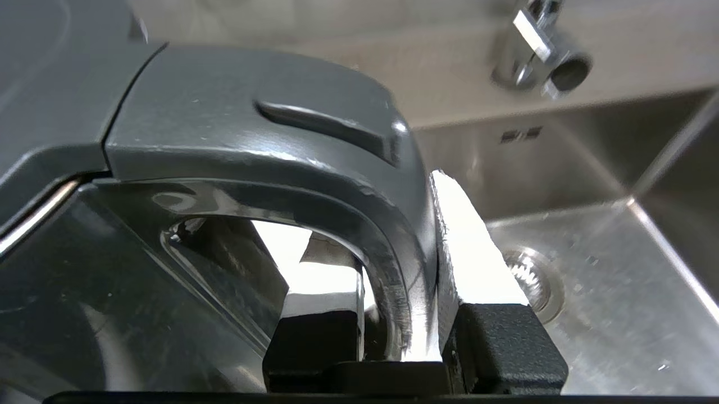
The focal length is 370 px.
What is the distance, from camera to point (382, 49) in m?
0.438

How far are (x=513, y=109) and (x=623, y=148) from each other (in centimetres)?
19.5

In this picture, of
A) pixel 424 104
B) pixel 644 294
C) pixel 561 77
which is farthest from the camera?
pixel 644 294

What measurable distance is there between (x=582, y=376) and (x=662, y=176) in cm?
31.4

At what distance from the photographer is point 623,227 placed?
565mm

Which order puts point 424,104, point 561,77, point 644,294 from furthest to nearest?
1. point 644,294
2. point 424,104
3. point 561,77

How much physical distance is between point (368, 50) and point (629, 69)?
1.045 ft

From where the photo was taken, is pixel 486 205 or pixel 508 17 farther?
pixel 486 205

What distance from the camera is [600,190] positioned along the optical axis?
559mm

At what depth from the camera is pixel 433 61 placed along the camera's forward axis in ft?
1.455

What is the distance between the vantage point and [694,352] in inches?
18.17

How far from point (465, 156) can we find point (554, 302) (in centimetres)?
24.5

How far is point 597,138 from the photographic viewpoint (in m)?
0.471

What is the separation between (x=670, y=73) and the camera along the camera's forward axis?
0.438 metres

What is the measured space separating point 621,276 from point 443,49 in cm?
40.9

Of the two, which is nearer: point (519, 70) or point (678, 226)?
point (519, 70)

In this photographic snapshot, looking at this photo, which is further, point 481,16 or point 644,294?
point 644,294

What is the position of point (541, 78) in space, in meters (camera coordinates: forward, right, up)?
(0.360, 0.180, 0.127)

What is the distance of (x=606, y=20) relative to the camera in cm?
45.6

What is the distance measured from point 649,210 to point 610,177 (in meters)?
0.094

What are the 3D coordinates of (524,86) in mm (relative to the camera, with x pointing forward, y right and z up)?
(391, 177, 129)

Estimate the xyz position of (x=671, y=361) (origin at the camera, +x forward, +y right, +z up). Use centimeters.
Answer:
(45.8, 39.3, -19.5)

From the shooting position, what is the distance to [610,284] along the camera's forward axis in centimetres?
51.8
